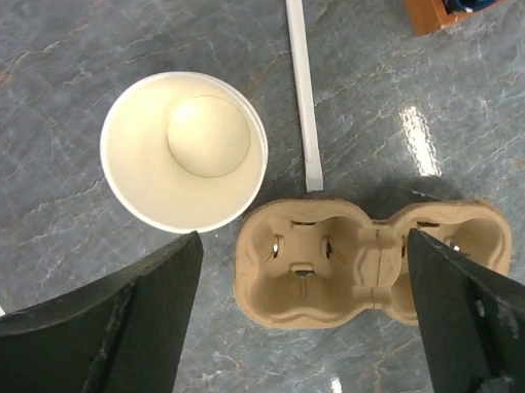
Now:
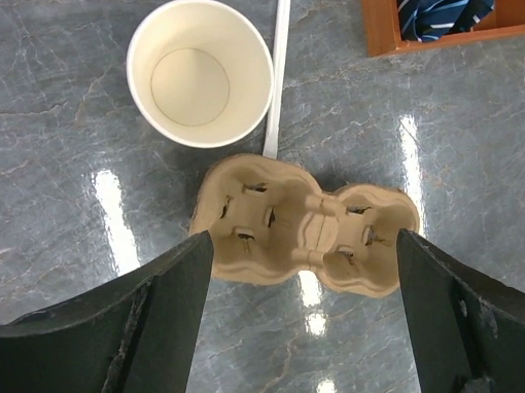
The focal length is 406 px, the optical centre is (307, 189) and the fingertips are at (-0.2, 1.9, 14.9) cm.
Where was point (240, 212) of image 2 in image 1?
[293, 248]
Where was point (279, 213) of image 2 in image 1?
[334, 245]
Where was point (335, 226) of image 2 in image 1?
[396, 257]
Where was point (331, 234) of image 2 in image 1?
[394, 266]
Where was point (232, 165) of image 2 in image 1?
[261, 216]
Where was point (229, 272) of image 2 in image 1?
[284, 321]
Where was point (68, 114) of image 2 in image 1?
[108, 187]
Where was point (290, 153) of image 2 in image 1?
[339, 174]
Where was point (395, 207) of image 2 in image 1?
[474, 220]
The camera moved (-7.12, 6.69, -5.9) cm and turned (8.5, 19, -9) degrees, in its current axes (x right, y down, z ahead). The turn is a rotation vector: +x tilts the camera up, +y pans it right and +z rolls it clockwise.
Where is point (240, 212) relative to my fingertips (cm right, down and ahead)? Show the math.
In image 1: (293, 248)
Lens distortion: small
Corrected for the turn = (293, 248) rotated by (-8.5, -19, 9) degrees = (133, 304)
Parallax in x = 133 - 240 = -107 px
Pixels from centre = 133 - 307 = -174 px
Depth = (focal length * move right - pixels from centre * move ahead) / parallax = (406 * (-7.12) - (-174) * (-5.9)) / (-107) = (-2890.72 - 1026.6) / (-107) = -3917.32 / (-107) = 36.6 cm
Right of the camera = (x - centre x) * depth / focal length = (240 - 307) * 36.6 / 406 = -6.0 cm
Down from the camera = (y - centre y) * depth / focal length = (212 - 189) * 36.6 / 406 = 2.1 cm
From the fingertips = (right, down, depth) - fingertips = (-6.0, 2.1, 36.6) - (-0.2, 1.9, 14.9) = (-5.8, 0.2, 21.7) cm
Between the fingers? no
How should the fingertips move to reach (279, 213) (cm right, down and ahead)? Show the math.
In image 1: (334, 245)
Lens distortion: small
Corrected for the turn = (334, 245) rotated by (-8.5, -19, 9) degrees = (181, 305)
Parallax in x = 181 - 279 = -98 px
Pixels from centre = 181 - 307 = -126 px
Depth = (focal length * move right - pixels from centre * move ahead) / parallax = (406 * (-7.12) - (-126) * (-5.9)) / (-98) = (-2890.72 - 743.4) / (-98) = -3634.12 / (-98) = 37.1 cm
Right of the camera = (x - centre x) * depth / focal length = (279 - 307) * 37.1 / 406 = -2.6 cm
Down from the camera = (y - centre y) * depth / focal length = (213 - 189) * 37.1 / 406 = 2.2 cm
From the fingertips = (right, down, depth) - fingertips = (-2.6, 2.2, 37.1) - (-0.2, 1.9, 14.9) = (-2.4, 0.3, 22.2) cm
Between the fingers? no
